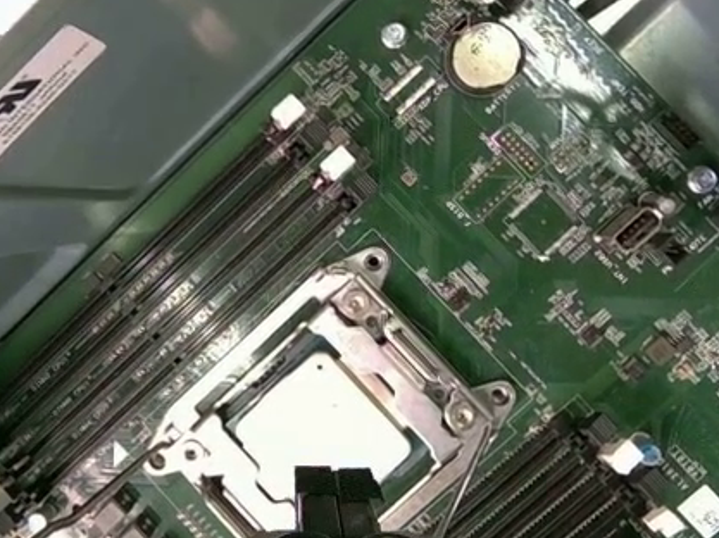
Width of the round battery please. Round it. About 2 cm
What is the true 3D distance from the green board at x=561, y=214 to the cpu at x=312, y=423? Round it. About 10 cm
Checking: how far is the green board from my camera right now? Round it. About 21 cm
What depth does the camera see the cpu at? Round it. About 21 cm
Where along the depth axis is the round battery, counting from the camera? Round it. About 20 cm
